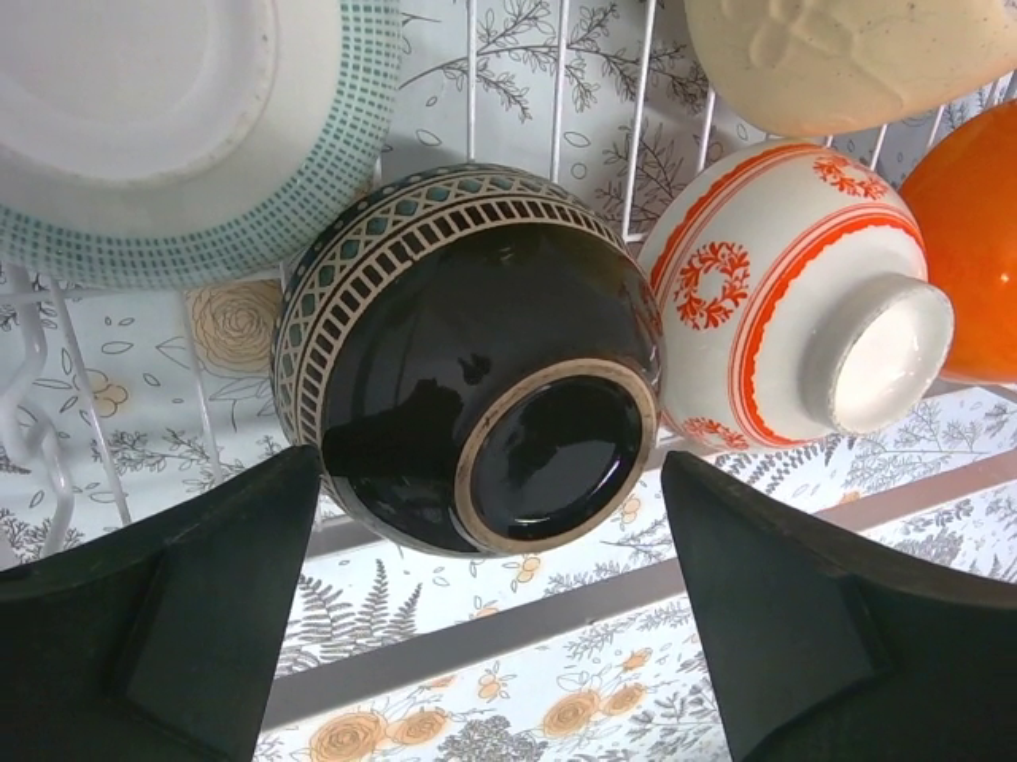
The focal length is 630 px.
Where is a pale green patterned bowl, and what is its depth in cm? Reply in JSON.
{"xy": [185, 165], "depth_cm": 9.7}
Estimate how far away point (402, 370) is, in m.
0.131
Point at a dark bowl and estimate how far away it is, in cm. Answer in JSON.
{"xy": [467, 353], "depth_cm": 13.0}
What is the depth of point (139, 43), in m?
0.086
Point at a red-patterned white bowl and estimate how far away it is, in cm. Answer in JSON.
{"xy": [806, 326], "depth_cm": 17.7}
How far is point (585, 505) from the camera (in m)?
0.154
